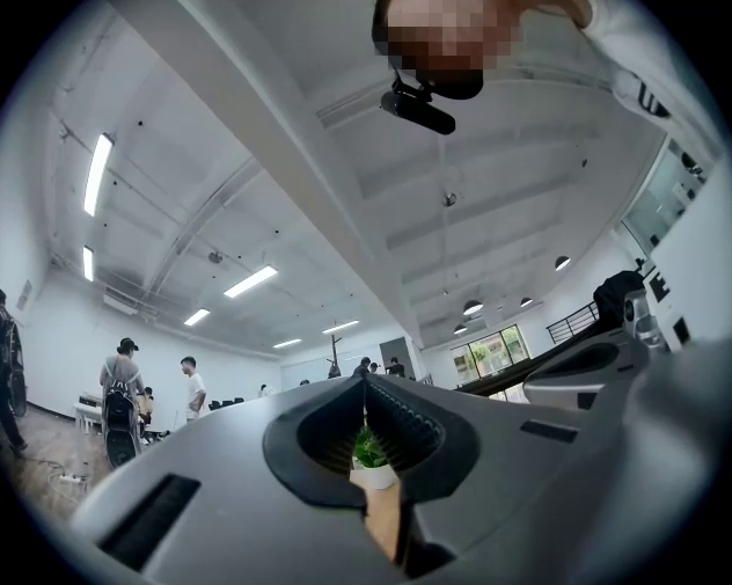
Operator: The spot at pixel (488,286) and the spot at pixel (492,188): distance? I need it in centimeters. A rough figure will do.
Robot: ~444 centimeters.
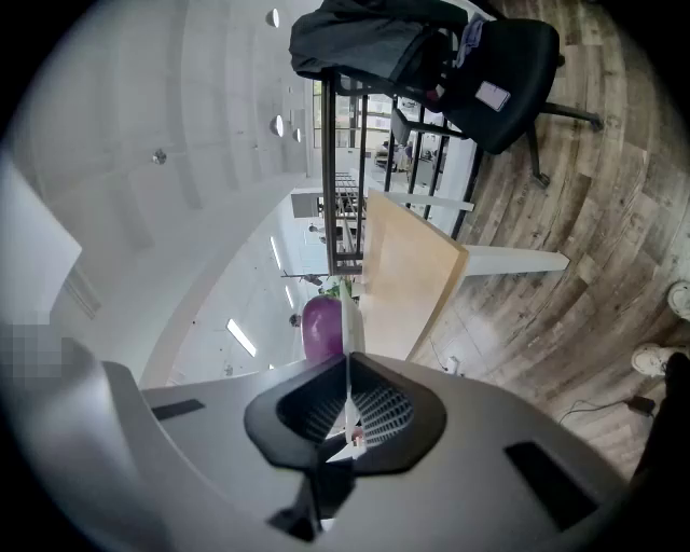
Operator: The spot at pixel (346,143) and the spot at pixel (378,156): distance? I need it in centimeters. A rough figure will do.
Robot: ~165 centimeters.
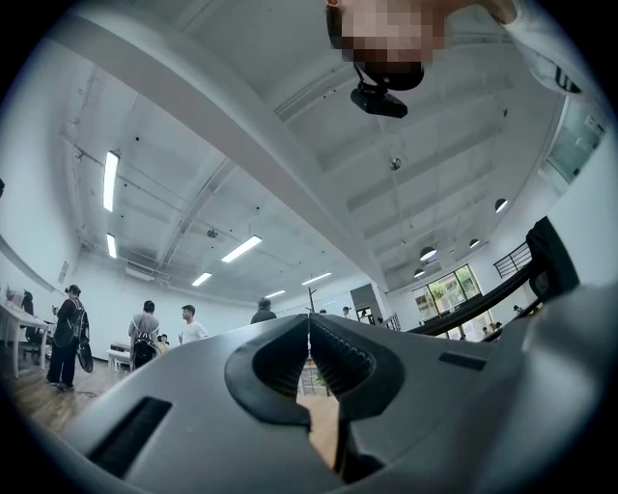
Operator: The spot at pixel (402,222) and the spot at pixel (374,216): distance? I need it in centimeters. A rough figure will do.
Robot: ~125 centimeters.
